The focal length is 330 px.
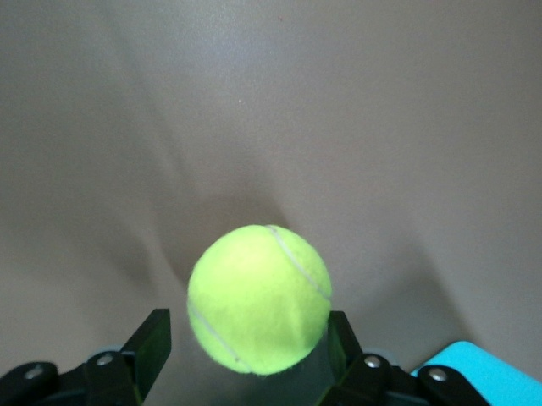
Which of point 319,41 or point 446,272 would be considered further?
point 446,272

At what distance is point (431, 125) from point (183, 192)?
144 mm

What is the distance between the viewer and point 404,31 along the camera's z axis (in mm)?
180

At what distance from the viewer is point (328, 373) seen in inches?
7.63

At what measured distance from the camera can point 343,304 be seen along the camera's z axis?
19.1cm

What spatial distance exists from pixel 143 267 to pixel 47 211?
56 mm

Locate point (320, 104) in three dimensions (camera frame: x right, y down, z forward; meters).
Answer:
(0.026, -0.054, 0.178)

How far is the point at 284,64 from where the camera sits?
17.3 centimetres

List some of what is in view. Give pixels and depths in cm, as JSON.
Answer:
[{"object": "ball", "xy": [258, 309], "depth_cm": 12.7}]

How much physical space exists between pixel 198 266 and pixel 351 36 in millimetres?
144

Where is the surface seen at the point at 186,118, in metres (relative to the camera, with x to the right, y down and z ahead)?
(-0.045, -0.044, 0.170)

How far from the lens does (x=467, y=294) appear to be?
0.201 m

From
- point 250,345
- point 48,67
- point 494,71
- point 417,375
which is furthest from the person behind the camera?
point 494,71

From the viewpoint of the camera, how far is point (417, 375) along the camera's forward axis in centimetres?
10.3

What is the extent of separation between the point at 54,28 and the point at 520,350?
32.5 cm

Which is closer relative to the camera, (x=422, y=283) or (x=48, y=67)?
(x=48, y=67)

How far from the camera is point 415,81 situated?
0.183 meters

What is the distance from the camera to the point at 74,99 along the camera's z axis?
0.162m
